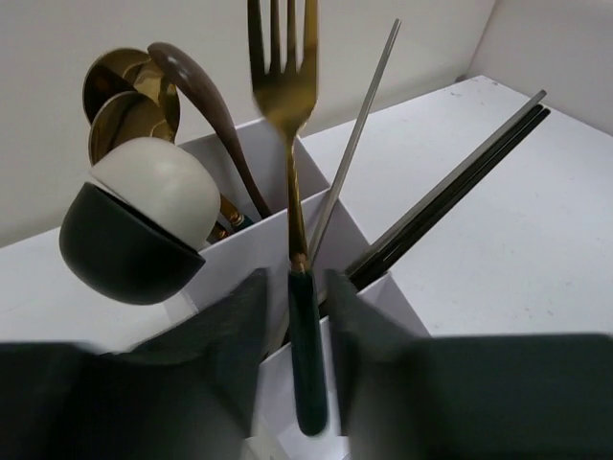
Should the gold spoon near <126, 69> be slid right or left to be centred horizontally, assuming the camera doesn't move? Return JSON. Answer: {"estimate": "right"}
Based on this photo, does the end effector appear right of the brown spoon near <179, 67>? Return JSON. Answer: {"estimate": true}
